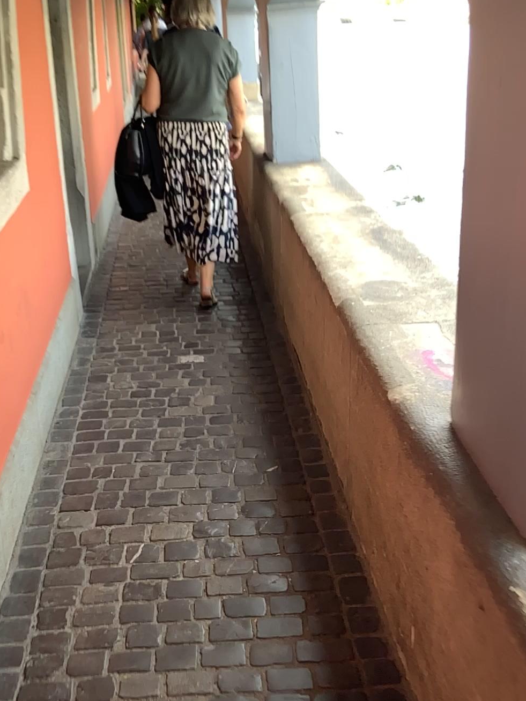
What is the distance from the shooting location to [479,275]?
1498 mm

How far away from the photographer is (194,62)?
4328mm

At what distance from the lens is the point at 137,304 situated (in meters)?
4.68

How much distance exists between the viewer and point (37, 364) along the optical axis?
9.85ft

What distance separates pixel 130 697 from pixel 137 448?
1.24 m

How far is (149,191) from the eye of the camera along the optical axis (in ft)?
15.1

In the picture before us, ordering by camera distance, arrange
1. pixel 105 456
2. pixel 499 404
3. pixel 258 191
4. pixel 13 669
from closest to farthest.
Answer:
pixel 499 404
pixel 13 669
pixel 105 456
pixel 258 191

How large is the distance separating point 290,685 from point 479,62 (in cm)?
136

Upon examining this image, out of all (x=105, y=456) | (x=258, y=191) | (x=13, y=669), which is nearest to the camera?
(x=13, y=669)

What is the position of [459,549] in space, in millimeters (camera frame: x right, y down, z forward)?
(349, 353, 1514)

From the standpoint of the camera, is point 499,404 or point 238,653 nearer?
point 499,404

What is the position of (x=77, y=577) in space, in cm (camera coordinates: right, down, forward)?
(-51, 62, 233)

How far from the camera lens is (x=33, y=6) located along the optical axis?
3266mm

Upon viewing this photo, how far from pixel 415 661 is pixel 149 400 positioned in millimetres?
1870

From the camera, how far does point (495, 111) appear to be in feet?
4.58

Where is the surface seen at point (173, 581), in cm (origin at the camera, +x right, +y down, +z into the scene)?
(-24, 62, 229)

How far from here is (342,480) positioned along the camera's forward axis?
104 inches

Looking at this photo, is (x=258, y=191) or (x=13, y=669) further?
(x=258, y=191)

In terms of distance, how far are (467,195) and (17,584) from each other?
159cm

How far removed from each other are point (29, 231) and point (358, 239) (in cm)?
124

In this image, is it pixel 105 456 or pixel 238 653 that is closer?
pixel 238 653

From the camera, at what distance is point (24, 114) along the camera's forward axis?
10.3 ft

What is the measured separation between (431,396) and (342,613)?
0.63m
